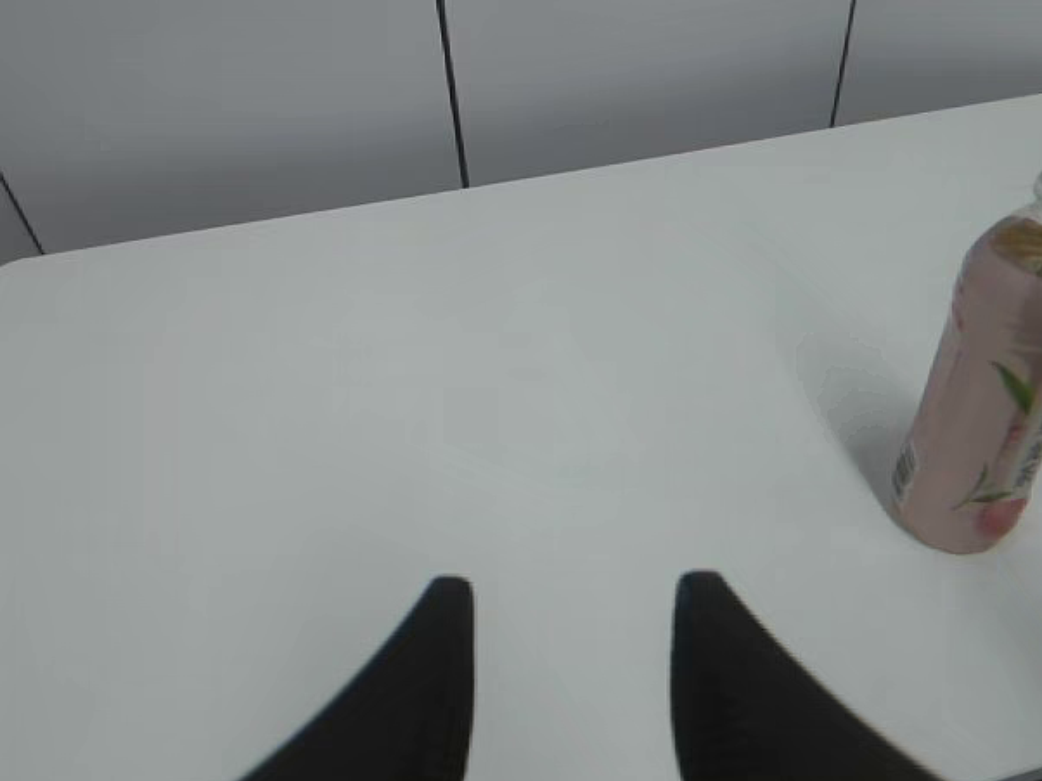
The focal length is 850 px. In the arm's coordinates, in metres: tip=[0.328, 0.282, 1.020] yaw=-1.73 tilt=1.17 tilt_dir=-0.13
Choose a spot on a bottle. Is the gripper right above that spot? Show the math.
Bottle: at (1029, 310)
Going straight down, the gripper lands: below the picture
Offset right in the picture ≈ 0.173 m
Offset up in the picture ≈ 0.203 m
Picture right, in the arm's axes = (cos(yaw), sin(yaw)) = (cos(-1.73), sin(-1.73)) = (-0.159, -0.987)
Picture up, in the arm's axes = (-sin(yaw), cos(yaw)) = (0.987, -0.159)
Move = offset right * picture right + offset up * picture up = 0.173 * (-0.159, -0.987) + 0.203 * (0.987, -0.159) = (0.173, -0.203) m
Goal = tip + move = (0.328, 0.282) + (0.173, -0.203) = (0.501, 0.079) m
Distance to move = sqrt(0.173^2 + (-0.203)^2) = 0.267 m
Lined up (within 0.02 m)? 0.267 >= 0.02, so no
